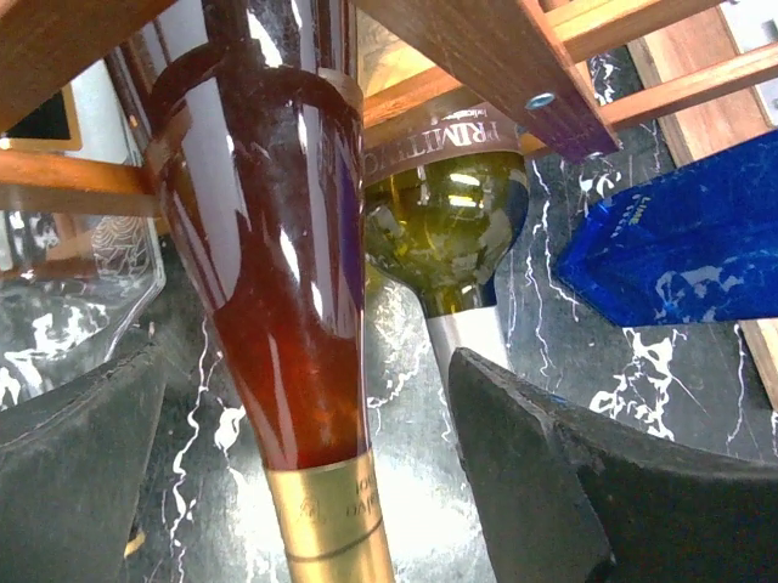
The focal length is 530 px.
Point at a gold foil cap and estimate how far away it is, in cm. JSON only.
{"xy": [323, 497], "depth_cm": 13.0}
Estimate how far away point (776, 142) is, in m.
0.215
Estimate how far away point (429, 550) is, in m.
0.281
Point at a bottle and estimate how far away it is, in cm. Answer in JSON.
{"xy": [234, 72], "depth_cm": 12.0}
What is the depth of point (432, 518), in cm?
28.3
